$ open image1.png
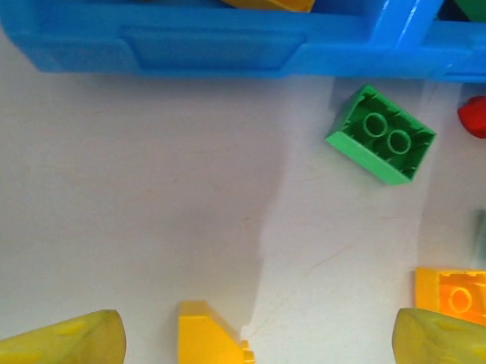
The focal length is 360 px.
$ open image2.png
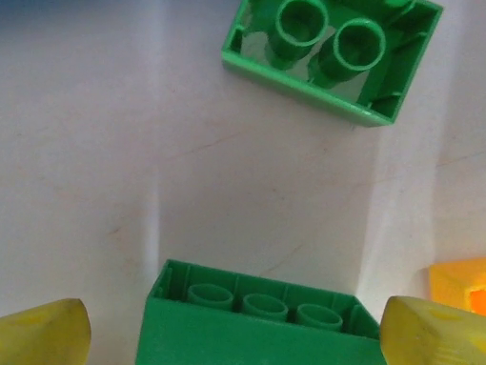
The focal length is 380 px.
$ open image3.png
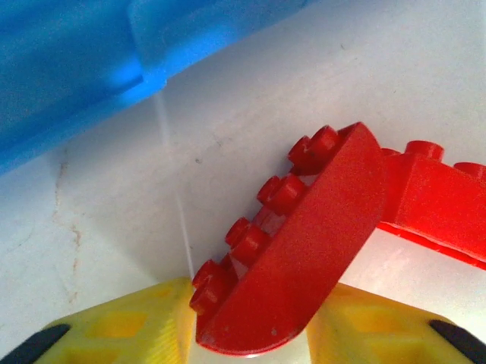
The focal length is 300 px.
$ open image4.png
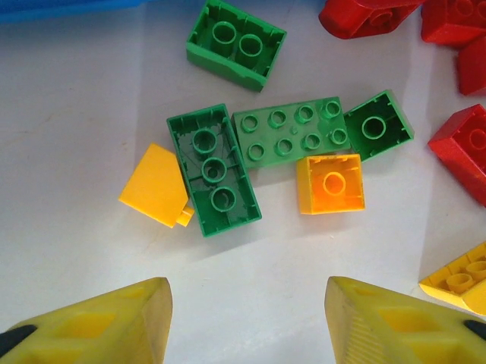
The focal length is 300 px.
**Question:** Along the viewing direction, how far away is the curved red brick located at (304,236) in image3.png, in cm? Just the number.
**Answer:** 6.7

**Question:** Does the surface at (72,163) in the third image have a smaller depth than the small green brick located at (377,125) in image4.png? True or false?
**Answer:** true

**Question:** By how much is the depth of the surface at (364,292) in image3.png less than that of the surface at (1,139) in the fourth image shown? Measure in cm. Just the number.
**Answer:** 8.2

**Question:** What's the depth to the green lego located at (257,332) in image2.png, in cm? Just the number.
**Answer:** 9.2

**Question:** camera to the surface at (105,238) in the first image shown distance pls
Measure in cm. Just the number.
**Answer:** 17.9

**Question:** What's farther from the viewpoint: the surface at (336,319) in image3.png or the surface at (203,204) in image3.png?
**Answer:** surface at (203,204) in image3.png

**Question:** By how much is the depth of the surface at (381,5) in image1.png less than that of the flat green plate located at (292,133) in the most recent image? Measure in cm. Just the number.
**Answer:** 2.2

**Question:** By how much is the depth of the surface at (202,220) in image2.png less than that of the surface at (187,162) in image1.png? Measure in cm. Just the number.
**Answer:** 7.0

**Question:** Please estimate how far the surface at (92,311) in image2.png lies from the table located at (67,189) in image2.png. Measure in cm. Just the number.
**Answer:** 4.2

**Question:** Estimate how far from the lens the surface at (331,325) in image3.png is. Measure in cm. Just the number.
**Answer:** 6.5

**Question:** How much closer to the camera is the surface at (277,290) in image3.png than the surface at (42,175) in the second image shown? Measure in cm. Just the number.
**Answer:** 5.0

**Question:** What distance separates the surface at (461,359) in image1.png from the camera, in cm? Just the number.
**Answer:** 6.2

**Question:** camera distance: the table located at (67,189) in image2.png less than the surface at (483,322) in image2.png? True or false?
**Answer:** false

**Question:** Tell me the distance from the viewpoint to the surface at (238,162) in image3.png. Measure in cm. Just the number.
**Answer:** 9.8

